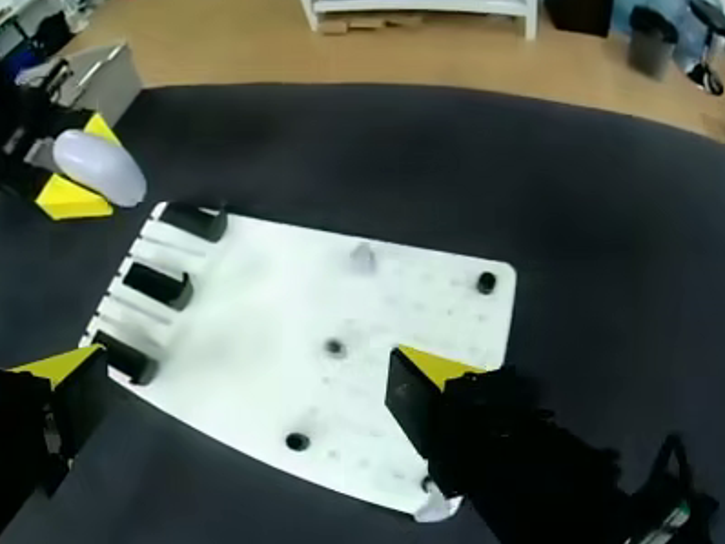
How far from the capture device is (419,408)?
95 mm

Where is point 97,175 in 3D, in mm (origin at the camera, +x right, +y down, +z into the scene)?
(-126, -45, 150)

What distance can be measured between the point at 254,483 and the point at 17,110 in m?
0.288

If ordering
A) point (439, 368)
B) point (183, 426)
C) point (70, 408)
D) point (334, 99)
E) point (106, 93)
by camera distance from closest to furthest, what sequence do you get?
point (70, 408) → point (439, 368) → point (183, 426) → point (334, 99) → point (106, 93)

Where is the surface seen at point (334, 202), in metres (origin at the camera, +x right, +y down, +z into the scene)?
(-0.021, -0.053, 0.292)

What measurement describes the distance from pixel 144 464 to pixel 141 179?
0.193m

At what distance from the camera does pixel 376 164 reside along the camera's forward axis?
11.96 inches

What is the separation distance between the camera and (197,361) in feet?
0.782

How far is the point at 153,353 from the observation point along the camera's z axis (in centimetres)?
24.4

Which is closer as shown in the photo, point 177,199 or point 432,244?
point 432,244

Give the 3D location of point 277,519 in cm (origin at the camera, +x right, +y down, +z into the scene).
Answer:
(-3.9, 15.0, 19.3)

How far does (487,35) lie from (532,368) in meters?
1.849

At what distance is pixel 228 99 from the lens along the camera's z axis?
380 millimetres

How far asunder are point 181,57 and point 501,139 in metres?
2.306

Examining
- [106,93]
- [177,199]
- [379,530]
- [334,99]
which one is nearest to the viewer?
[379,530]

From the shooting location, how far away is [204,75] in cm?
173.2

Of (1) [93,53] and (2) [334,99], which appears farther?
(1) [93,53]

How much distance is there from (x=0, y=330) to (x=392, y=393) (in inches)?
16.23

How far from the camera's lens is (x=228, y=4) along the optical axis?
2.135 m

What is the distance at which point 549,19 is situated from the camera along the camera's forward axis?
1561 millimetres

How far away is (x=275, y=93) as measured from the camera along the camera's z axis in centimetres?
36.8

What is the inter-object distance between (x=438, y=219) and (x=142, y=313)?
23.1 cm
